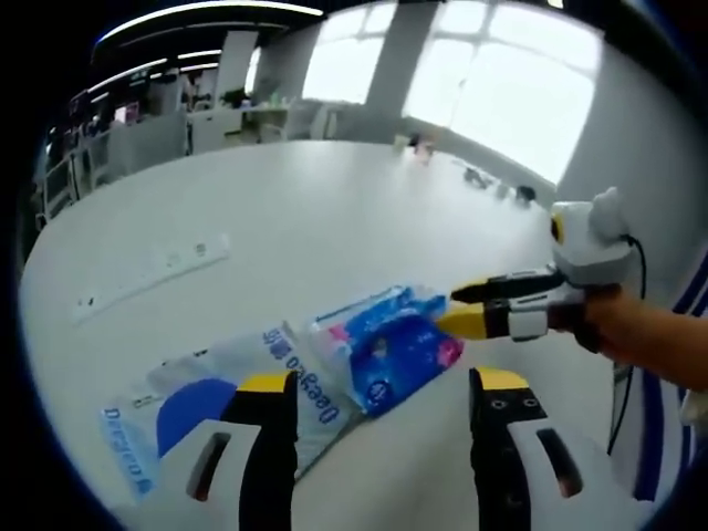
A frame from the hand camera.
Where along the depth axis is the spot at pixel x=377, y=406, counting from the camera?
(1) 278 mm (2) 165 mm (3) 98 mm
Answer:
2
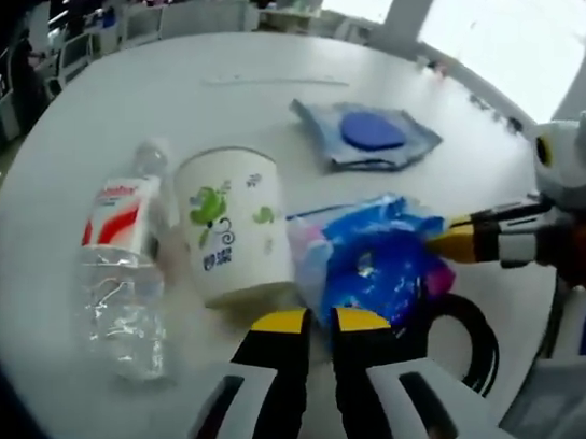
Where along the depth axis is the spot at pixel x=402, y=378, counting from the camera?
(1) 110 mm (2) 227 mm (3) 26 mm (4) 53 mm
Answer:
4
